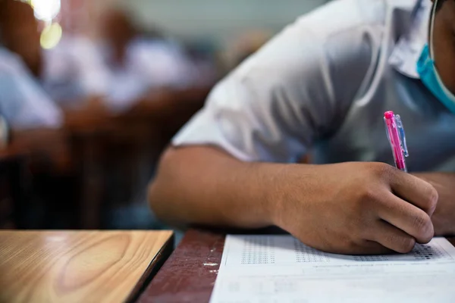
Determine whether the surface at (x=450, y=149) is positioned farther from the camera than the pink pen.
yep

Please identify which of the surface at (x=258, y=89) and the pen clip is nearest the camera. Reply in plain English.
Between the surface at (x=258, y=89) and the pen clip, the one that comes first in depth is the pen clip.

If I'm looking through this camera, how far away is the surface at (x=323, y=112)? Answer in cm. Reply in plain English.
In camera coordinates, the surface at (x=323, y=112) has a depth of 80.9 centimetres.

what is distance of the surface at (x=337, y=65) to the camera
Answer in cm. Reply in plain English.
From the viewpoint of this photo, the surface at (x=337, y=65) is 78.1 centimetres away.

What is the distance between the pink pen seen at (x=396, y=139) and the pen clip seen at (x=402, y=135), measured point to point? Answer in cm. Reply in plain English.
The 3D distance between the pink pen seen at (x=396, y=139) and the pen clip seen at (x=402, y=135) comes to 0.8 centimetres.

